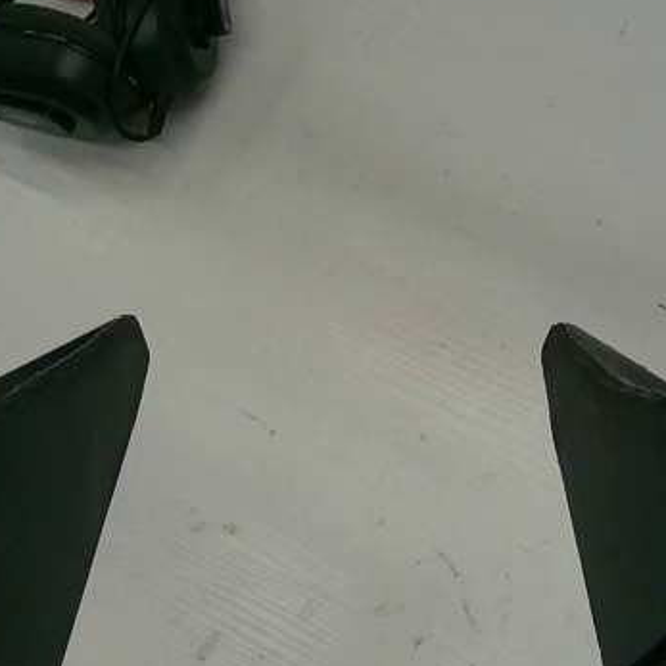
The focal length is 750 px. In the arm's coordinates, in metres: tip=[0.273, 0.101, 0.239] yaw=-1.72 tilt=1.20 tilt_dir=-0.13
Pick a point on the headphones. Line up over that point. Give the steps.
Headphones: pixel (50, 73)
Where the gripper would land: (384, 435)
Error right in the picture ≈ -0.153 m
Error up in the picture ≈ 0.156 m
Picture right, in the arm's axes = (cos(yaw), sin(yaw)) = (cos(-1.72), sin(-1.72)) = (-0.149, -0.989)
Picture up, in the arm's axes = (-sin(yaw), cos(yaw)) = (0.989, -0.149)
Move = error right × picture right + error up × picture up = -0.153 × (-0.149, -0.989) + 0.156 × (0.989, -0.149) = (0.177, 0.128) m
Target = tip + move = (0.273, 0.101) + (0.177, 0.128) = (0.450, 0.229) m
Distance to move = √(0.177² + 0.128²) = 0.218 m
Lined up before the move (within 0.02 m)? 0.218 ≥ 0.02, so no
